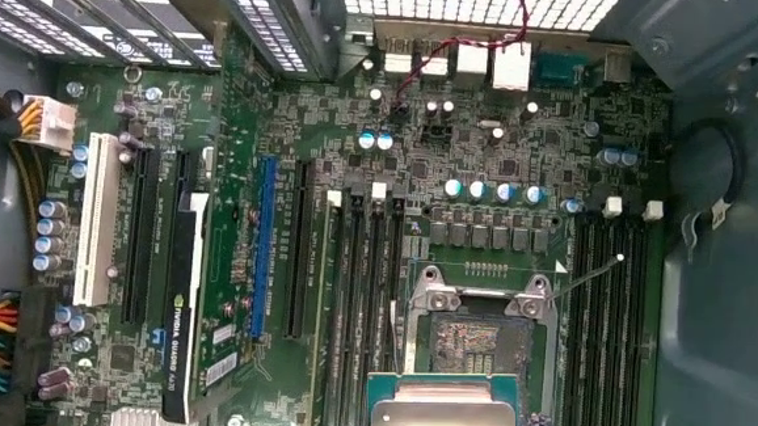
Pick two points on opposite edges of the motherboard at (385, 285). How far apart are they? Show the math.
Actual span ≈ 30.6 cm
Endpoints: (57, 285), (658, 285)
Span in pixels = 658 - 57 = 601 px
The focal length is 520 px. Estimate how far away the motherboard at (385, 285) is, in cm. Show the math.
Distance from the camera = focal length · actual span / span in pixels = 520 · 30.6 / 601 = 26.5 cm
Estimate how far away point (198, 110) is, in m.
0.27
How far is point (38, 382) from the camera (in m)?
0.26
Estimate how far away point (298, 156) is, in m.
0.27
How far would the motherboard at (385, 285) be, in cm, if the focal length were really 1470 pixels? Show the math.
Distance from the camera = focal length · actual span / span in pixels = 1470 · 30.6 / 601 = 74.8 cm
